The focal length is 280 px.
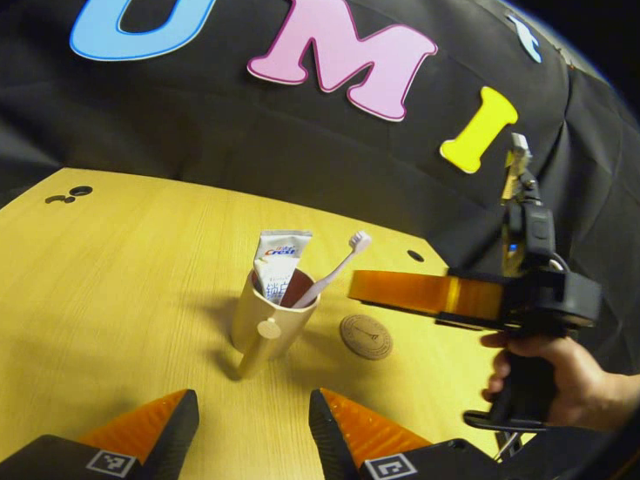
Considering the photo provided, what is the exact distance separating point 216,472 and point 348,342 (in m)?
0.260

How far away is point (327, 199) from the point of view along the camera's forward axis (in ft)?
2.283

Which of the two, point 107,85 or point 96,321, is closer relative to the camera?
point 96,321

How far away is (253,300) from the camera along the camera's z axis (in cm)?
25.1

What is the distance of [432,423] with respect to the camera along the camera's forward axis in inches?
11.37

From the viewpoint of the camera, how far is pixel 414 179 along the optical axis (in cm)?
70.0

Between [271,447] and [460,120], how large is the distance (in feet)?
2.685

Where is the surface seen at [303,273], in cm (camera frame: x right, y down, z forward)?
(-1.8, 4.1, 30.5)

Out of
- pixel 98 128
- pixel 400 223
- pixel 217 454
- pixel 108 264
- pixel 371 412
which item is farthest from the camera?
pixel 400 223

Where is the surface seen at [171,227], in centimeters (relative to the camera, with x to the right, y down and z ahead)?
(-25.7, -3.0, 43.9)

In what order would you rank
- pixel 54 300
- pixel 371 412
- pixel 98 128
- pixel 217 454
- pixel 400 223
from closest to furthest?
1. pixel 371 412
2. pixel 217 454
3. pixel 54 300
4. pixel 98 128
5. pixel 400 223

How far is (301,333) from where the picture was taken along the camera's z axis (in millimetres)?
353

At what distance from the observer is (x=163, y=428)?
0.076m

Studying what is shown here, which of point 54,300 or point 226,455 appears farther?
point 54,300

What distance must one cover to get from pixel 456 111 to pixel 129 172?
0.816 m

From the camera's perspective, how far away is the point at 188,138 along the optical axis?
20.50 inches

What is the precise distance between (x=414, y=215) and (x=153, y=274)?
691mm

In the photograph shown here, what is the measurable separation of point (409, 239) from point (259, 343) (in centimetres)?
73.6

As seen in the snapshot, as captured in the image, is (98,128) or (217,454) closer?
(217,454)

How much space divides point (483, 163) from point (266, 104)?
24.42 inches

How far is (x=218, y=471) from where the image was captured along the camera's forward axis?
0.150m

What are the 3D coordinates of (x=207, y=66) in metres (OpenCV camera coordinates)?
(-0.187, -0.396, 0.415)

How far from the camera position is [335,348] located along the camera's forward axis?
1.157ft
